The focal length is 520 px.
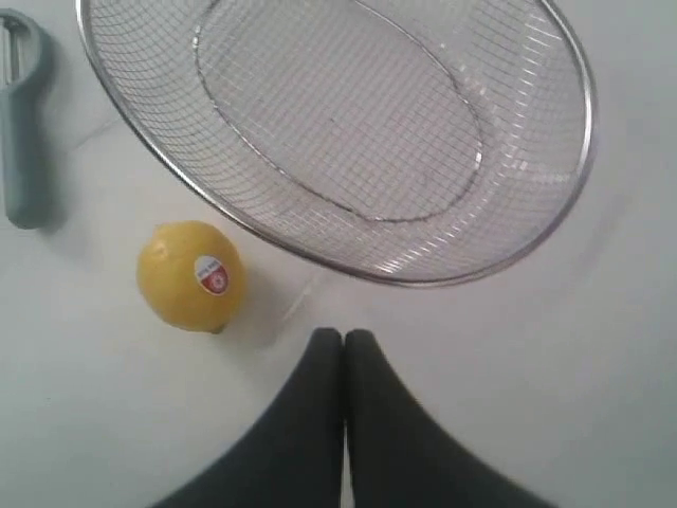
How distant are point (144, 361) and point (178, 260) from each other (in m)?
0.089

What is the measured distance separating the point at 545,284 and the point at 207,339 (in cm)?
20.9

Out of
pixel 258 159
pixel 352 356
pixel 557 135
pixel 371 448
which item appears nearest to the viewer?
pixel 371 448

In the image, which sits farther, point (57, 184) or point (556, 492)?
point (57, 184)

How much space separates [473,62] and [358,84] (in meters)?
0.077

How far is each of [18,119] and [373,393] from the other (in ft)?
1.162

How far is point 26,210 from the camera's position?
330 mm

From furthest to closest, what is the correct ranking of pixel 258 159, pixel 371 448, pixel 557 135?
pixel 258 159, pixel 557 135, pixel 371 448

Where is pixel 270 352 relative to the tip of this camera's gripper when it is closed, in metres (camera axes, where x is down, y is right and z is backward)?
(0.041, -0.042, -0.199)

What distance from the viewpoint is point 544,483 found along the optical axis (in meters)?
0.297

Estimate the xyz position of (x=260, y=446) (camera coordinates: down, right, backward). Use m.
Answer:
(0.030, -0.011, -0.072)

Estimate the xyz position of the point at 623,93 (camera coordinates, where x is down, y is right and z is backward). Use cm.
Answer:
(-8.9, 18.5, -34.1)

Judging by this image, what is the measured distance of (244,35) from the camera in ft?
1.169

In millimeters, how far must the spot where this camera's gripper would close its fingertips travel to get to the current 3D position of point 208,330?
187

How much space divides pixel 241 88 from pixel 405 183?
12.6cm

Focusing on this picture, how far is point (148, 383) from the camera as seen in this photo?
31.8 cm

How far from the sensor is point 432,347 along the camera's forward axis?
1.034ft

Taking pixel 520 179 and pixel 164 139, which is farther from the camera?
pixel 164 139

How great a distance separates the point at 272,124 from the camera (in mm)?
343

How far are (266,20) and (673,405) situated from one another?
34.8 cm

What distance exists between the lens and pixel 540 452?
0.985ft

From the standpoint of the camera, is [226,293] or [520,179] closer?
[226,293]

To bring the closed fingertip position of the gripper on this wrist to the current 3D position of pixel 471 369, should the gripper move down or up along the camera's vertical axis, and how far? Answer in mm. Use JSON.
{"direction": "down", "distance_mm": 49}

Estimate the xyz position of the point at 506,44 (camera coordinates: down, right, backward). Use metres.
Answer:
(-0.120, 0.109, -0.339)

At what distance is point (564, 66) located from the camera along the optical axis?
30.8 centimetres

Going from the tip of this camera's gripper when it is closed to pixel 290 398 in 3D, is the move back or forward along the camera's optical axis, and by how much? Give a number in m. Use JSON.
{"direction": "back", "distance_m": 0.034}

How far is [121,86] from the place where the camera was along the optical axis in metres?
0.345
